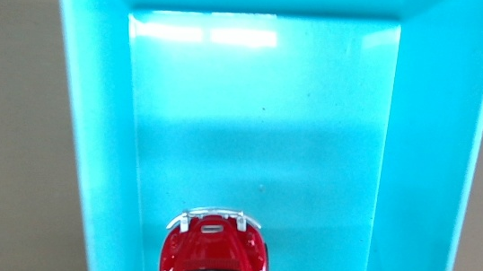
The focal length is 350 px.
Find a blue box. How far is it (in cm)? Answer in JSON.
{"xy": [311, 100], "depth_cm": 29.6}
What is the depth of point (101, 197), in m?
0.23
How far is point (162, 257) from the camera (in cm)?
15.1
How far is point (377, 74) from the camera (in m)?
0.29
